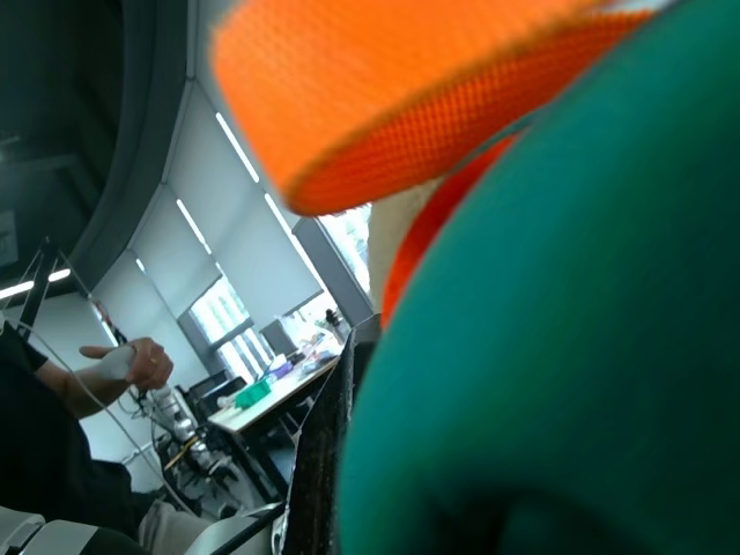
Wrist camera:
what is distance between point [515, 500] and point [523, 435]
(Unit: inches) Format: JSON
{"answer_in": 0.5}
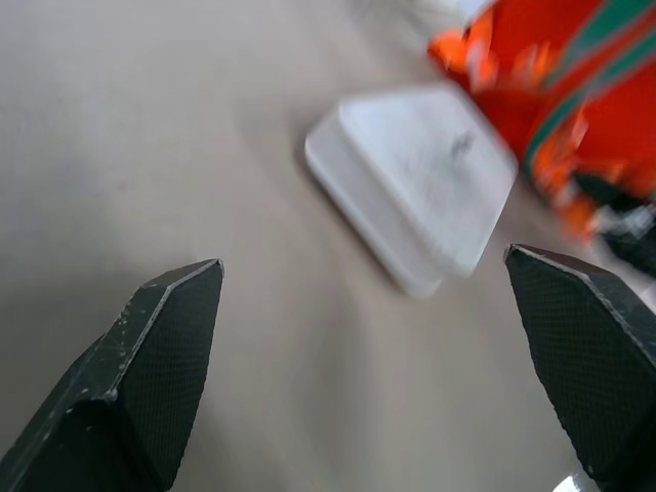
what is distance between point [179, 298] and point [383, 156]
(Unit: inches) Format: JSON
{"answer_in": 4.0}
